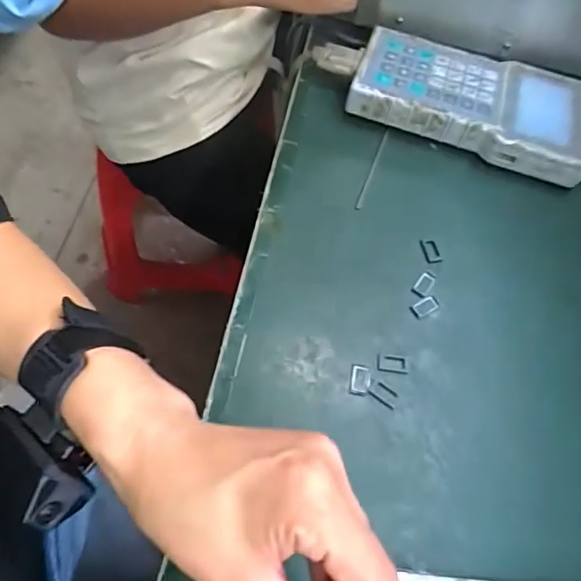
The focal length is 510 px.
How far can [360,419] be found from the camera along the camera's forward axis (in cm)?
33.4

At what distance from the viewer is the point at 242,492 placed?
0.198m

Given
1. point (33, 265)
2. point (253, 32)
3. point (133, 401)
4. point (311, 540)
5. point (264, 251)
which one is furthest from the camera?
point (253, 32)

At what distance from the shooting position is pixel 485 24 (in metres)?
0.457

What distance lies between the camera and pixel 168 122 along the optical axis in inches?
24.12

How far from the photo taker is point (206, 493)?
201 millimetres

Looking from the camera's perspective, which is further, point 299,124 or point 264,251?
point 299,124

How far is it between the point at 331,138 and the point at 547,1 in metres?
0.217

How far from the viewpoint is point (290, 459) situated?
198mm

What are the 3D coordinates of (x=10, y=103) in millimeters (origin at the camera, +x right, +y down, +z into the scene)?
(-734, -490, 1317)

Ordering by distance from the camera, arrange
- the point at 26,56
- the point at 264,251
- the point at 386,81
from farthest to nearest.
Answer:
the point at 26,56 → the point at 386,81 → the point at 264,251

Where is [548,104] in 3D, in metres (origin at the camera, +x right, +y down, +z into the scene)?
(0.224, -0.162, 0.440)

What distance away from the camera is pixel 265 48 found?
0.655 metres

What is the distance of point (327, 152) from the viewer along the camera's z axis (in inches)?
16.54

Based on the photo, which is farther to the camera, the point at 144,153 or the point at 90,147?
the point at 90,147

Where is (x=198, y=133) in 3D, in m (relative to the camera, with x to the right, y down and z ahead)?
(-0.109, -0.187, 0.599)

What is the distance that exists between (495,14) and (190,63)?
0.327 metres

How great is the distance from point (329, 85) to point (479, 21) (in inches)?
5.94

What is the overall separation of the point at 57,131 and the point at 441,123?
118.3 centimetres

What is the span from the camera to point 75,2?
1.540ft

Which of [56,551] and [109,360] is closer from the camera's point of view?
[109,360]

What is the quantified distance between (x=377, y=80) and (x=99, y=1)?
0.876ft
